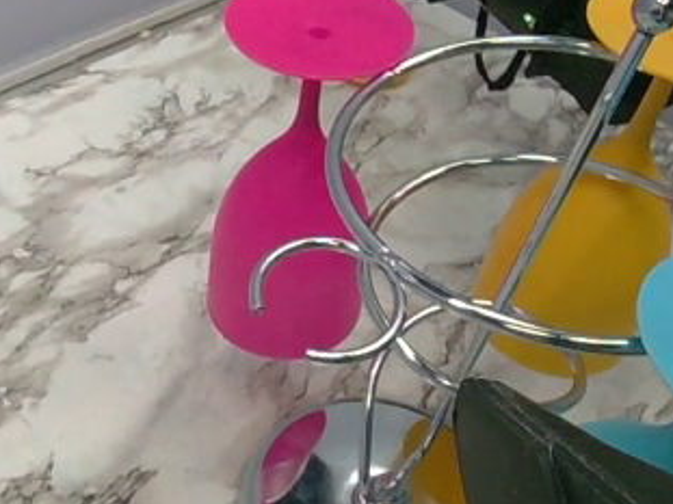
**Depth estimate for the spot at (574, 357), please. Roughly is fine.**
0.40 meters

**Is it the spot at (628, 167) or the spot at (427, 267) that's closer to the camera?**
the spot at (628, 167)

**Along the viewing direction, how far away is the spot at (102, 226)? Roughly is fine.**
0.57 meters

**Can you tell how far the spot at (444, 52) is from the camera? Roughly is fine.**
0.33 meters

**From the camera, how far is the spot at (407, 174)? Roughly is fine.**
0.67 meters

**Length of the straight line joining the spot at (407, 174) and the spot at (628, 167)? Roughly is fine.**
0.30 meters

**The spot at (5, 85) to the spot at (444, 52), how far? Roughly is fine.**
0.46 meters

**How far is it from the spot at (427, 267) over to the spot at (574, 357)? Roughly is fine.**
0.21 meters

